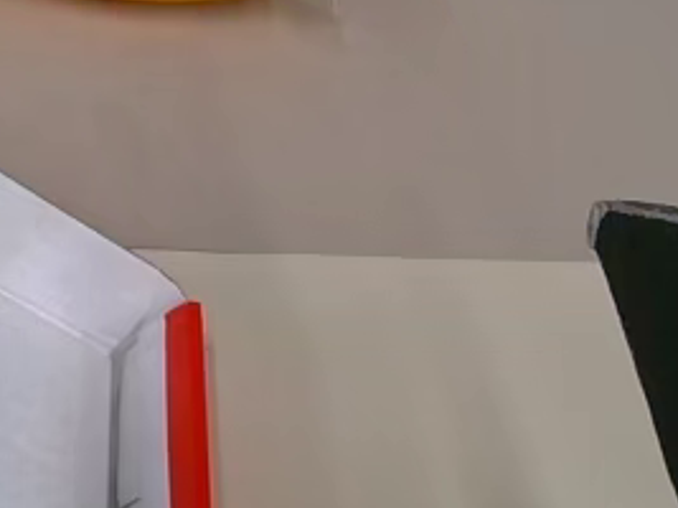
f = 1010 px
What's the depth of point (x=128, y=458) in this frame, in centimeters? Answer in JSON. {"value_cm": 20.5}
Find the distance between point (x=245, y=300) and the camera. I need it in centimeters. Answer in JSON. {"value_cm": 25.3}
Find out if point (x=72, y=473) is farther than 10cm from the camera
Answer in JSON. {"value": true}
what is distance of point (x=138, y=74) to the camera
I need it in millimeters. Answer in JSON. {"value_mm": 316}
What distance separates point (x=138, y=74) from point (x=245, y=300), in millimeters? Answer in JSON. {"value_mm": 103}
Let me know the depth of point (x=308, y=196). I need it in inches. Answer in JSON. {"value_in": 11.6}
